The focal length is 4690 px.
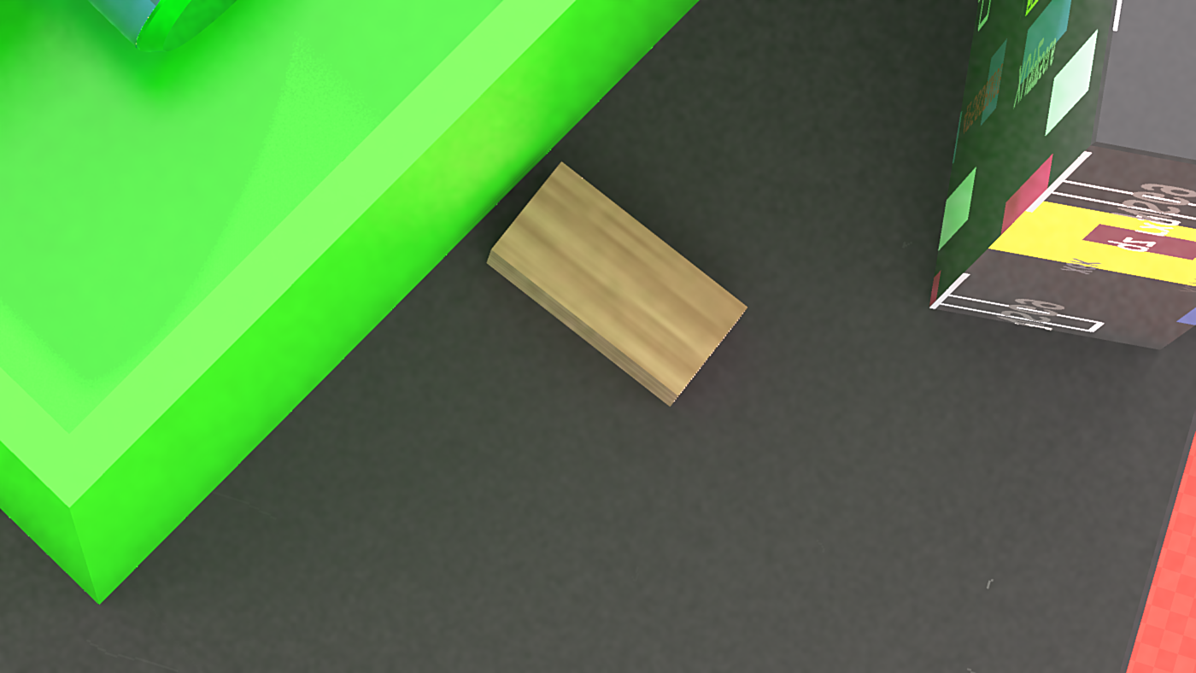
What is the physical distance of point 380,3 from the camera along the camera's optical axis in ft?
3.802

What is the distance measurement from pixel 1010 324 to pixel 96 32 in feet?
0.776

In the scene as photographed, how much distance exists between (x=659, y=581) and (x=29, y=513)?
0.172 metres

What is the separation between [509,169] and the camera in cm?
111.2

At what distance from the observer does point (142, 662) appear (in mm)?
1134

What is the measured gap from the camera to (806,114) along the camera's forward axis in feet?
3.826

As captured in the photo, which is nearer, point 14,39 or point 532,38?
point 532,38

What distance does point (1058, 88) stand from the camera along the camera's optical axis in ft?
3.297

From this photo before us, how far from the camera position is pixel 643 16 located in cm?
108.4

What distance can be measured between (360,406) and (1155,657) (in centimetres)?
99.5

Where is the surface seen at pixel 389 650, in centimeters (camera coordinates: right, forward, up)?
(-5.1, 113.9, -7.6)

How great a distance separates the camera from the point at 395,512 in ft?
3.753

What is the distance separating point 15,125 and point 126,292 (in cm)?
5.0

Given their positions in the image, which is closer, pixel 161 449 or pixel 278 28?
pixel 161 449

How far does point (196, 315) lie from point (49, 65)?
240 millimetres

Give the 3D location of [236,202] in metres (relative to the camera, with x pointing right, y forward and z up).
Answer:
(-0.089, 1.149, 0.033)

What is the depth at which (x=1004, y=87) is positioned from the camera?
3.589ft

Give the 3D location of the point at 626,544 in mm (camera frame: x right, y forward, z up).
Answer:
(7, 1147, -51)

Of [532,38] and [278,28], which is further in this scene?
[278,28]

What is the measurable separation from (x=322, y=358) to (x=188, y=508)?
0.180 feet

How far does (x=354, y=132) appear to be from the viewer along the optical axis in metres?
1.154
